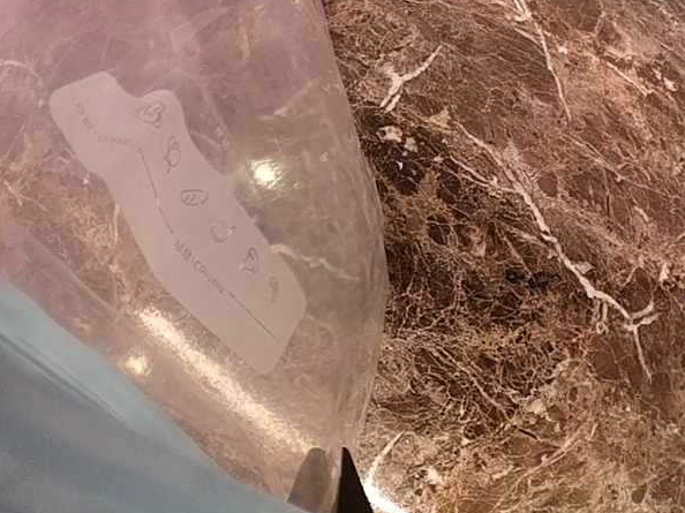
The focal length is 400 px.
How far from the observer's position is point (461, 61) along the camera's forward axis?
0.251 metres

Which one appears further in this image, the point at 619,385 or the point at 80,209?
the point at 80,209

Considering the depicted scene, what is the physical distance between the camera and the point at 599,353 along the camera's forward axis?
8.75 inches

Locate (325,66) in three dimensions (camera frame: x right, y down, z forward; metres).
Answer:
(-0.011, -0.135, 0.259)

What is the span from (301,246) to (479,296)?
115 millimetres

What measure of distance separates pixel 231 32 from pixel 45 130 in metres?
0.196

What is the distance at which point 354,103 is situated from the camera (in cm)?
25.4

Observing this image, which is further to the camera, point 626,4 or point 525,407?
point 626,4

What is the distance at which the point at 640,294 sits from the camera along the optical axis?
0.223 metres

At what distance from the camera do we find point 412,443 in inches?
8.97

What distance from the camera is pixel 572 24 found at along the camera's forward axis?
0.247 metres

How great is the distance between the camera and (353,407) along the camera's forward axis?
23.3cm

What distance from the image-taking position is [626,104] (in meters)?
0.237

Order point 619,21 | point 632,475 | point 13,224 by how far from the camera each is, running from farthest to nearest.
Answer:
point 13,224 → point 619,21 → point 632,475

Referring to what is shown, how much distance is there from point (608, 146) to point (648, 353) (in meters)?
0.150

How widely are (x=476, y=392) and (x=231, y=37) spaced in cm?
31.0

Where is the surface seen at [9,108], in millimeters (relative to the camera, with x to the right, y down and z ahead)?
(-345, -157, 290)

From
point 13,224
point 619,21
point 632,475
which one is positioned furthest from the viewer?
point 13,224

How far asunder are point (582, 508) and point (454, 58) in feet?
1.114

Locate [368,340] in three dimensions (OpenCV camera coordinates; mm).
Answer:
(16, 51, 237)

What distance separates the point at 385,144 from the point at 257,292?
0.125m

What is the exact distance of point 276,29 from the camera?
0.265m
